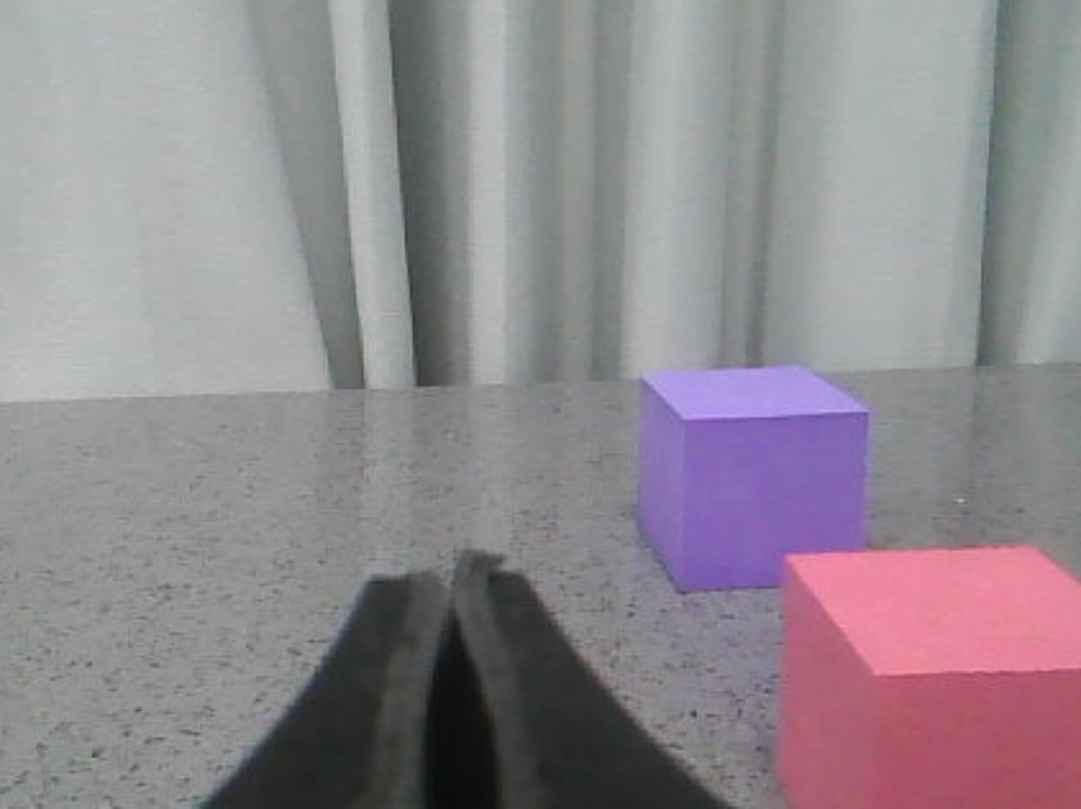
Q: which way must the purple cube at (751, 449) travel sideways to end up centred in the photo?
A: left
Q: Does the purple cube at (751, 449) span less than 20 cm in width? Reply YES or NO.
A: YES
